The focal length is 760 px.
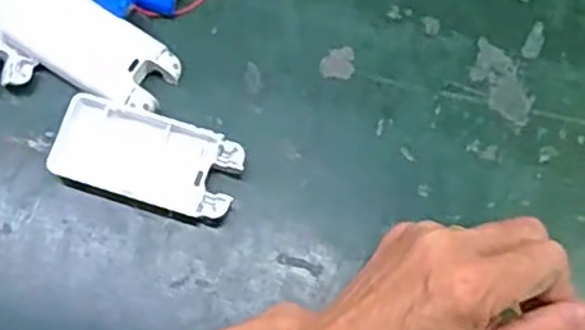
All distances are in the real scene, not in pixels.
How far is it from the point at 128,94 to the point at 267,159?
8.1 cm

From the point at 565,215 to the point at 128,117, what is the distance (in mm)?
233

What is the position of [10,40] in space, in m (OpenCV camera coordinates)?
(-0.151, -0.067, 0.401)

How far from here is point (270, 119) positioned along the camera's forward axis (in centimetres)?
41.0

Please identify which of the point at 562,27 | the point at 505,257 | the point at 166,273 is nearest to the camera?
the point at 505,257

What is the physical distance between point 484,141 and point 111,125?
0.649ft

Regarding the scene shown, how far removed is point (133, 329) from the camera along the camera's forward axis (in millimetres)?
372

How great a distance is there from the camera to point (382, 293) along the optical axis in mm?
325

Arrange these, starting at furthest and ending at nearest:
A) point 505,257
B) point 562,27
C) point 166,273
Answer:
1. point 562,27
2. point 166,273
3. point 505,257

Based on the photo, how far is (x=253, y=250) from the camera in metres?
0.389

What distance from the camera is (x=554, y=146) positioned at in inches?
16.43

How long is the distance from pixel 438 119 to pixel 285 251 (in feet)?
0.363

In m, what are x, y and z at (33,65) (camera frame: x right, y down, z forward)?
(-0.139, -0.053, 0.403)

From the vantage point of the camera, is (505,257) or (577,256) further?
(577,256)

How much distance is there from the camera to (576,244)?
15.74 inches

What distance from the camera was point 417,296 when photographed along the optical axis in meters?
0.312

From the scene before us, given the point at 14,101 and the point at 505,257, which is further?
the point at 14,101

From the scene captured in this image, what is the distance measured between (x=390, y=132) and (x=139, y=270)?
151mm

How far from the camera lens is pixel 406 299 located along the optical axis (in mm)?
314

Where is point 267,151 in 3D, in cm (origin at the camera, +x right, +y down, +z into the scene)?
(-1.3, -0.7, 40.5)

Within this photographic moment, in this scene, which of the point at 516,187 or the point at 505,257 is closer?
the point at 505,257

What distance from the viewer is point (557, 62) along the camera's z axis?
433 millimetres

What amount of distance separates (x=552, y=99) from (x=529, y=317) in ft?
0.487
